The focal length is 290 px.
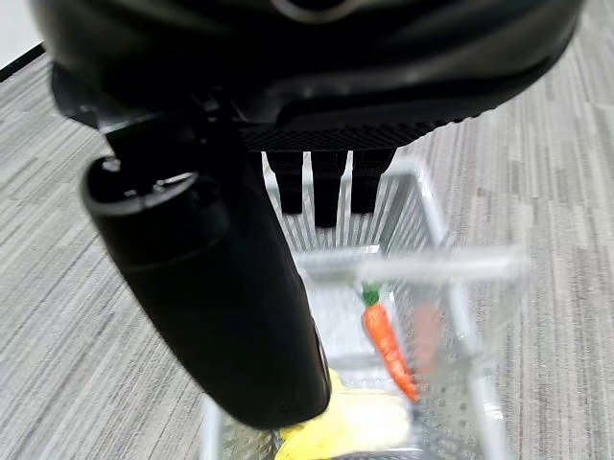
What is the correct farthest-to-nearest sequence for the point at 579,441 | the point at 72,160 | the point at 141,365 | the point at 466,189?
1. the point at 72,160
2. the point at 466,189
3. the point at 141,365
4. the point at 579,441

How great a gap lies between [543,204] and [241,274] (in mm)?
971

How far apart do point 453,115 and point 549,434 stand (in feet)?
2.27

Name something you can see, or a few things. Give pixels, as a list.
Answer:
- carrot [388, 345]
- basket [459, 331]

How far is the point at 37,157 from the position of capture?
1.14 metres

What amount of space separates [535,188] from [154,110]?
39.94 inches

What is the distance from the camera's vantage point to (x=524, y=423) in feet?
1.68

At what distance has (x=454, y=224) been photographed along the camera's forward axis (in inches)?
30.10

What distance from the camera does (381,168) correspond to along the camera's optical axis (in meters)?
0.12

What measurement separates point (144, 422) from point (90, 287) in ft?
1.28

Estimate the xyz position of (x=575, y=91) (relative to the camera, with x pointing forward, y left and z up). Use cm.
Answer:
(103.7, -97.7, 53.6)

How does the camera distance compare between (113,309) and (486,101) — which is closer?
(486,101)

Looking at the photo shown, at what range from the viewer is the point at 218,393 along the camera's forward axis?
0.07m

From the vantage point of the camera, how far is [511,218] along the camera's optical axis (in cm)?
75.9

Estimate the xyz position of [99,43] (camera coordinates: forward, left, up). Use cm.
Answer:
(4.6, 3.3, 3.1)

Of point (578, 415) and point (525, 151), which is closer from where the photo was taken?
point (578, 415)

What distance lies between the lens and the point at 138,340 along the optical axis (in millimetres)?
661

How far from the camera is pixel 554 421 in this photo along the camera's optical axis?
1.667 ft
